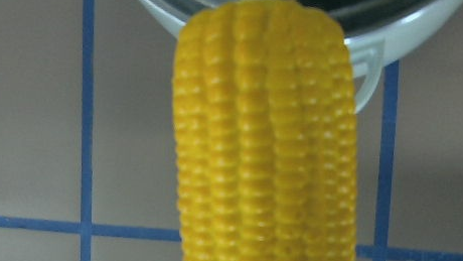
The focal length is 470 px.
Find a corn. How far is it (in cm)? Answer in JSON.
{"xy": [266, 134], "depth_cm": 11.0}
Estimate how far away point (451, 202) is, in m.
0.339
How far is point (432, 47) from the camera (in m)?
0.331
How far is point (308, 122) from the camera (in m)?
0.110
